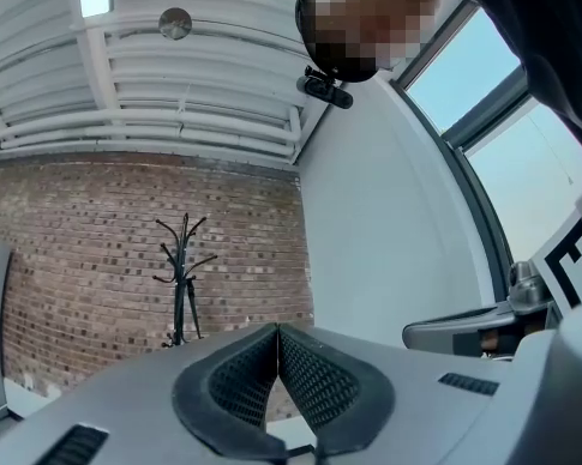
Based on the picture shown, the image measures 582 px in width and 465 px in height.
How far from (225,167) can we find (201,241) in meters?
0.756

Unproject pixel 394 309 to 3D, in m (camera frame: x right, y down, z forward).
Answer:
(0.492, 0.360, 0.765)

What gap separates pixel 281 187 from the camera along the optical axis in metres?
1.720

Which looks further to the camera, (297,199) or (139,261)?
(297,199)

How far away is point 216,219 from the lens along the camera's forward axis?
1.339 meters

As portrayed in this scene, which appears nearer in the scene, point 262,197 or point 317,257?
point 317,257

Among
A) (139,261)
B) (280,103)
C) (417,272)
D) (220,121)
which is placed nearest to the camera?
(417,272)

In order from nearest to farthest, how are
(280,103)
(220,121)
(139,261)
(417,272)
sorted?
(417,272) → (139,261) → (220,121) → (280,103)

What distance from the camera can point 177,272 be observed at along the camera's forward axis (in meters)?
0.824

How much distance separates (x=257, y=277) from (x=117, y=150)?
1.762 m

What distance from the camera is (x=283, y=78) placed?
50.17 inches

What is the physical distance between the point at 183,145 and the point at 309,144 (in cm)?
118.3

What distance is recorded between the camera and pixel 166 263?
1071mm

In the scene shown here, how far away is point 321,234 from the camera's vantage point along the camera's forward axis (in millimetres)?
1420

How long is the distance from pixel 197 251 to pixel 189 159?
87.8 cm

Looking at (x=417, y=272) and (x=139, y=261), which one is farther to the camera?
(x=139, y=261)

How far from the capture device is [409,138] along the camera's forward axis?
0.754m

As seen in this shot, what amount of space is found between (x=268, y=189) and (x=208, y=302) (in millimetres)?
1086

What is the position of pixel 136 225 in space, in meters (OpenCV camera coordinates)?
(-1.130, -0.055, 1.062)

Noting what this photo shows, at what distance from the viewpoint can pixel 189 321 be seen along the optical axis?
99.7 centimetres

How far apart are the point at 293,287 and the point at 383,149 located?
112.0cm

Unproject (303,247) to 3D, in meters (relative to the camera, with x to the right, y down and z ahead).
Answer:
(0.104, 0.129, 1.553)

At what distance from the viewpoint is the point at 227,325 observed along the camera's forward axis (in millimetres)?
1088
